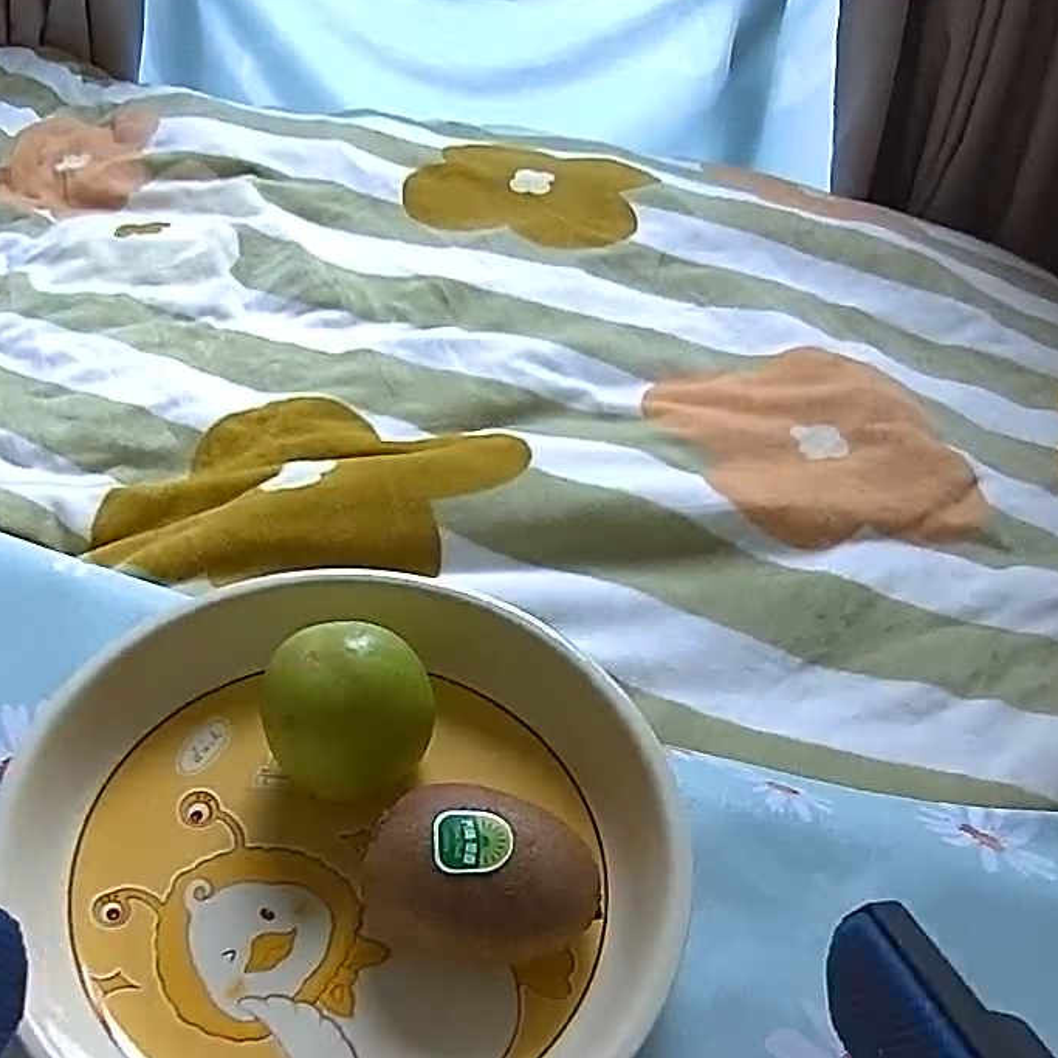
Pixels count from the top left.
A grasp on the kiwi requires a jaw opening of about 0.045 m.
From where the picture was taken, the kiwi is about 0.240 m away.
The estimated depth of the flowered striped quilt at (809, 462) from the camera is 0.684 m.
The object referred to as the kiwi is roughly 0.064 m long.
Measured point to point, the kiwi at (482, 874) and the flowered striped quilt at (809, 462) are 0.563 m apart.
